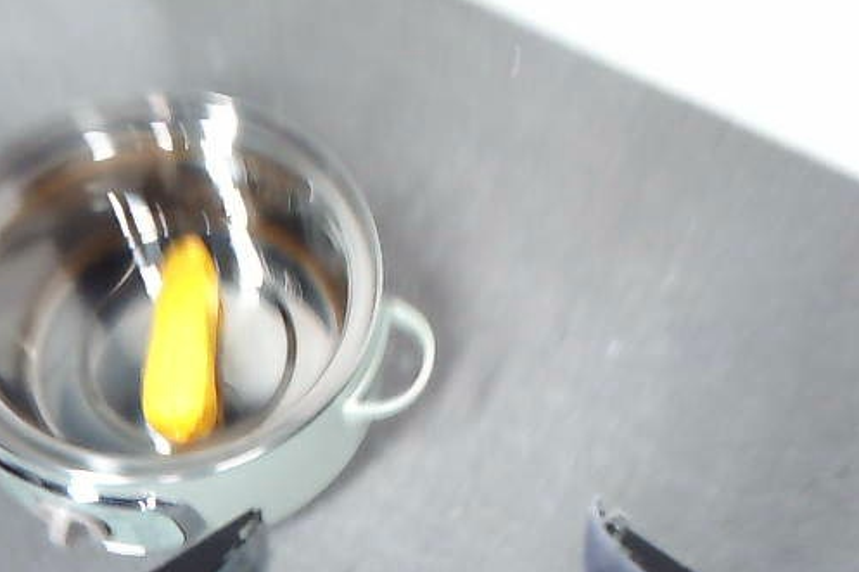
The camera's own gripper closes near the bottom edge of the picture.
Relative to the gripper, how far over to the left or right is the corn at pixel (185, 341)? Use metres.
0.151 m left.
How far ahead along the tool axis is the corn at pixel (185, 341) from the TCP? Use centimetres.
Approximately 33.8 cm.
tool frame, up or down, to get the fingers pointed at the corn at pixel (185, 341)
Down.
